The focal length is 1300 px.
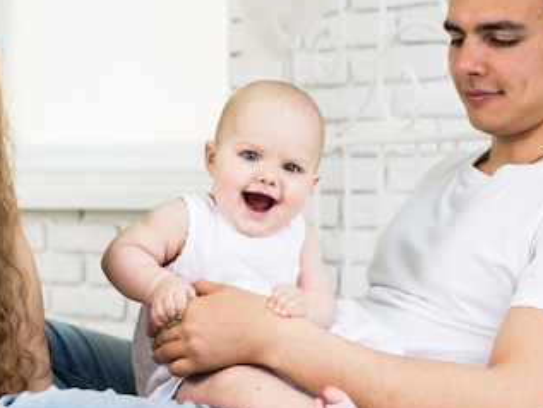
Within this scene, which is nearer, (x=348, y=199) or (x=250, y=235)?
(x=250, y=235)

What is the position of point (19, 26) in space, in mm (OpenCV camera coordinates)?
(-756, -532, 3889)

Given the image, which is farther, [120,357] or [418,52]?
[418,52]

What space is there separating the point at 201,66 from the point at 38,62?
561 millimetres

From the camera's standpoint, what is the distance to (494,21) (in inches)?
80.3

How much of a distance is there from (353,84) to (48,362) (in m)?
1.30

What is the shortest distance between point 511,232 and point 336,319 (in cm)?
30

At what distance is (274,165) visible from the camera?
196cm

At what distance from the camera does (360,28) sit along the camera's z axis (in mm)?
3108

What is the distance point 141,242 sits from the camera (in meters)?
1.96

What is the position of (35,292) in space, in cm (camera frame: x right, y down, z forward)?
(-38, 14, 209)

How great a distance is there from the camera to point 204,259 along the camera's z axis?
1.98 meters

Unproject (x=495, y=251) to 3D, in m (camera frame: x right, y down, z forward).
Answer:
(0.33, 0.07, 1.95)

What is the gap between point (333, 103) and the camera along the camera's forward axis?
313cm

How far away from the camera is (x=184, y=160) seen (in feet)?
11.6

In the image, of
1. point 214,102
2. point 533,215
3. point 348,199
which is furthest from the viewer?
point 214,102

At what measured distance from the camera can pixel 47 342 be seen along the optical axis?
82.5 inches

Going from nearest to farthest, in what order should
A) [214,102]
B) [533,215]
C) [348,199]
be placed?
[533,215], [348,199], [214,102]

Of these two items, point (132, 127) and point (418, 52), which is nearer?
point (418, 52)

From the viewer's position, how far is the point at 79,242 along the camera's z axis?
11.8 feet

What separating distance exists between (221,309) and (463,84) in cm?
57

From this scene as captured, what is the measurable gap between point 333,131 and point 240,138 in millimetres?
1180

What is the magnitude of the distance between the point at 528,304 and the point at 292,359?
333 mm
